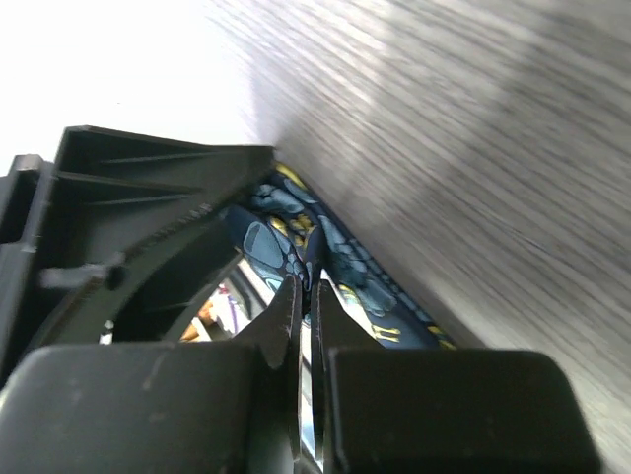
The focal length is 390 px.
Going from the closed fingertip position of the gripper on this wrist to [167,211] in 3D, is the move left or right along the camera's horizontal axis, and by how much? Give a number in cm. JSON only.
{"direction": "left", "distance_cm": 5.3}

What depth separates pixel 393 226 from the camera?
0.120 meters

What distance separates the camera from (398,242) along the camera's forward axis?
0.123 meters

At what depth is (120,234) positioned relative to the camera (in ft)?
0.454

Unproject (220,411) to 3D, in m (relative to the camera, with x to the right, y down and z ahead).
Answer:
(-0.008, 0.014, 0.031)

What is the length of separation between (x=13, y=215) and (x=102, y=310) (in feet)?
0.176

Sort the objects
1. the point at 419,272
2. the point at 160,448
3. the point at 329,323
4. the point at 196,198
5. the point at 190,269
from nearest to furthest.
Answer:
the point at 160,448 < the point at 329,323 < the point at 419,272 < the point at 196,198 < the point at 190,269

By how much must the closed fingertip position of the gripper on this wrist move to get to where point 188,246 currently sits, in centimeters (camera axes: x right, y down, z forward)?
(-5.9, -1.3, 3.5)

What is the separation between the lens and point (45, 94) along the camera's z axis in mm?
542

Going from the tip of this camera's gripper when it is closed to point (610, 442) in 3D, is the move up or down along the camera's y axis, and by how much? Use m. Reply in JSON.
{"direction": "down", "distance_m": 0.030}

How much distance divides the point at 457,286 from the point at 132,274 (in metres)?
0.104

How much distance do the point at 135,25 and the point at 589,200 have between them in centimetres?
30.7

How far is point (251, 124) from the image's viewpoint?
179 millimetres

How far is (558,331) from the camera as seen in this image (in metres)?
0.085

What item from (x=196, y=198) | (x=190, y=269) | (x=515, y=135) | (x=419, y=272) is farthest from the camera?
(x=190, y=269)

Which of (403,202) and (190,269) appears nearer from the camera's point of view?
(403,202)

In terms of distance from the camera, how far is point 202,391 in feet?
0.104

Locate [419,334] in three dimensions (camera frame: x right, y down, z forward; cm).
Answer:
(3.4, 3.3, 12.9)

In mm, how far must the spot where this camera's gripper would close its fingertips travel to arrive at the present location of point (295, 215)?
28

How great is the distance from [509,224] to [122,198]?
131 millimetres

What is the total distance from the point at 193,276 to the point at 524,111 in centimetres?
15.0

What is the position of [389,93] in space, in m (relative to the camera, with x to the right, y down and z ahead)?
(0.018, -0.034, 0.092)

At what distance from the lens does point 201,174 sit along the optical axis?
0.509 feet

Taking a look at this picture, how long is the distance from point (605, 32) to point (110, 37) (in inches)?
17.50

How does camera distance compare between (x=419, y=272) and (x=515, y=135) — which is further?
(x=419, y=272)

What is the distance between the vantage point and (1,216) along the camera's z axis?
13.0 cm

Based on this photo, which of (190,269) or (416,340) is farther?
(190,269)
